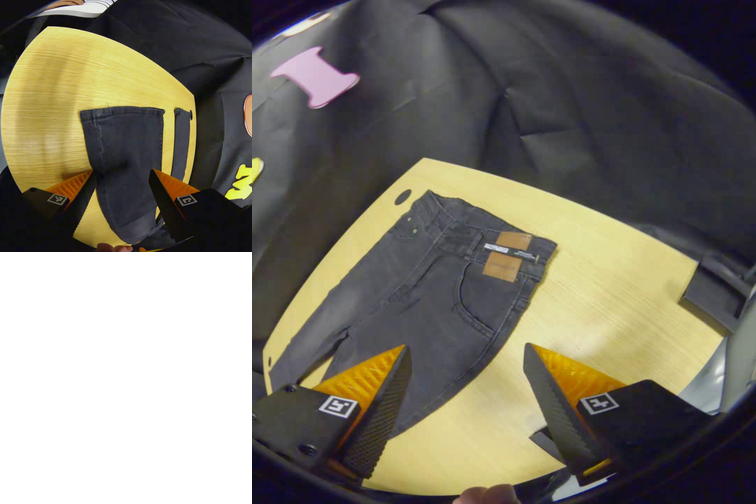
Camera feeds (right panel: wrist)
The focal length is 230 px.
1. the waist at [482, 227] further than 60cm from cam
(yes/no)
No.
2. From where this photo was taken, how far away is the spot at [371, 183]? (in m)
0.532
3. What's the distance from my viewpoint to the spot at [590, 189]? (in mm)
870
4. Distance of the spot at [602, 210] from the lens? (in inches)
36.9
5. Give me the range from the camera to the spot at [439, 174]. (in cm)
50.2
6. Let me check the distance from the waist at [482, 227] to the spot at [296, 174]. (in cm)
53.1
